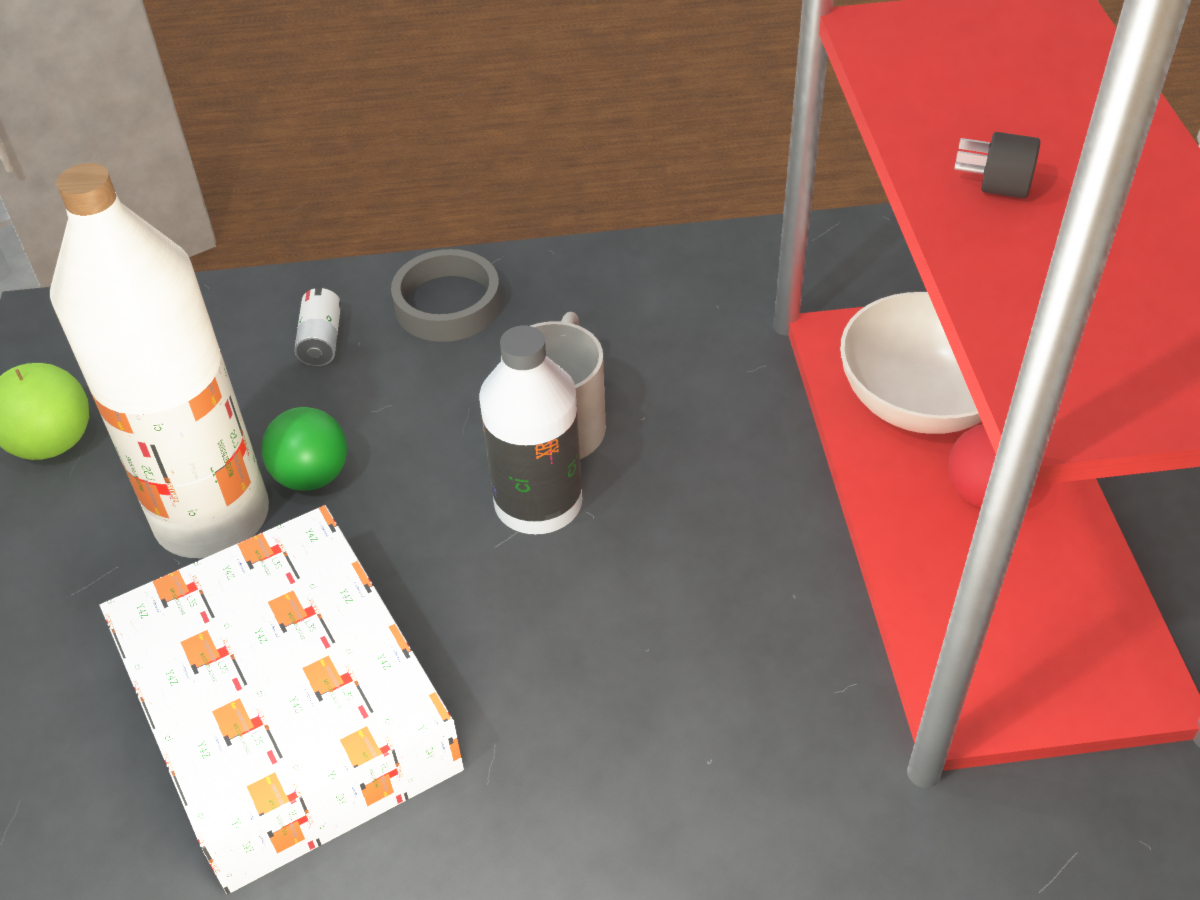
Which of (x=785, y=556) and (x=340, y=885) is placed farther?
(x=785, y=556)

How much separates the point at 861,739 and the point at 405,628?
0.321m

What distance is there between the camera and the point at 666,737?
895 mm

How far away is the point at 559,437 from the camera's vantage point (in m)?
0.943

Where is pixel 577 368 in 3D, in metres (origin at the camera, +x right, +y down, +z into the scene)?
(-0.018, -0.064, 1.076)

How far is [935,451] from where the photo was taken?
1.036m

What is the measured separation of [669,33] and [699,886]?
2.680m

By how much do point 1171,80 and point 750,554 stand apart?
98.06 inches

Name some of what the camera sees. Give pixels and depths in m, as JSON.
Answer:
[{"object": "box", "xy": [281, 695], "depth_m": 0.851}, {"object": "ball", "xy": [304, 448], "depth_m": 1.001}]

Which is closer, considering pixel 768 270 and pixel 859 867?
pixel 859 867

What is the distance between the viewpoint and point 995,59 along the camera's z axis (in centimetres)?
88.3

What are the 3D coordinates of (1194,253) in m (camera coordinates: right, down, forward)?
(0.327, -0.108, 0.751)

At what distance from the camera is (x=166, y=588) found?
0.909 m

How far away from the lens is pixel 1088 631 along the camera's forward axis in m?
0.924

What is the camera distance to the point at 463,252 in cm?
119.2

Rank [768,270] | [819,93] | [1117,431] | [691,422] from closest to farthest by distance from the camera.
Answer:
[1117,431]
[819,93]
[691,422]
[768,270]

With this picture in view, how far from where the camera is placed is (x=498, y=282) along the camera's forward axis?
1.165 meters

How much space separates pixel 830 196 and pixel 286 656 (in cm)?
212.1
